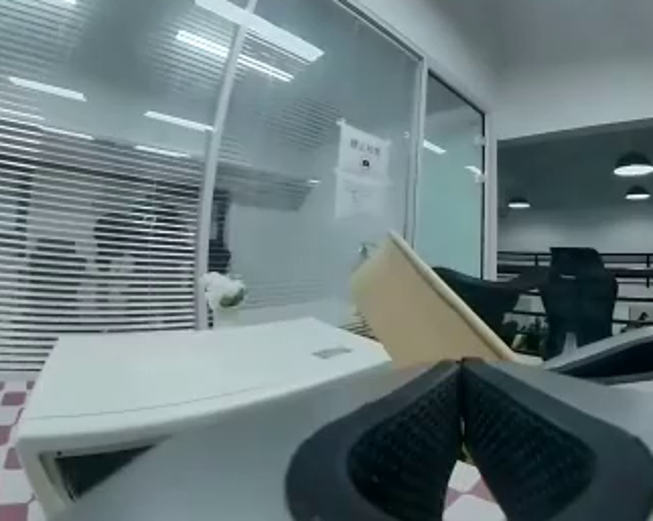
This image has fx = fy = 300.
Operator: camera-to-point (449, 124) minus camera-to-point (266, 228), in m? Tell me briefly.
Robot: About 0.64 m further away.
Operator: how far between point (266, 228) and point (449, 124)
[m] Tell me briefly.
Robot: Looks like 1.46 m.
Operator: Can you measure point (516, 179) to point (301, 242), in m? Tell me briefly.
Robot: Roughly 4.97 m in a straight line.
Operator: How much extra distance from the camera does point (443, 224) have compared with point (603, 414), in m? Tell me briefly.
Robot: Looks like 1.83 m.
